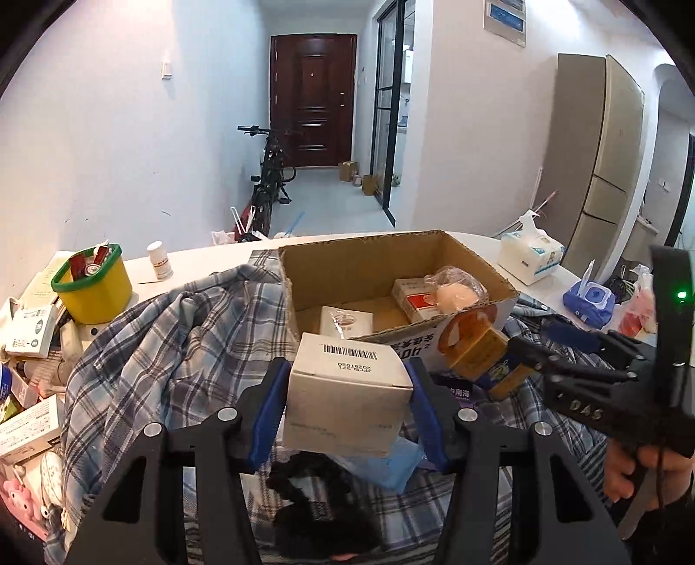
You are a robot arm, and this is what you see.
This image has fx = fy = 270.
Question: Quick check: how far is the blue-and-white plaid shirt at (174, 348) from the barcode label at (350, 352)?
Answer: Approx. 232 millimetres

Question: Quick check: how far is the spot at (360, 239) from the white tissue pack at (528, 257)?
Answer: Approx. 317 millimetres

Question: Quick check: how far is the spot at (544, 416) from the spot at (266, 450)?
Answer: Approx. 276 millimetres

Question: Quick check: how far is the spot at (336, 162) from the spot at (492, 99)?
Answer: Approx. 2948 millimetres

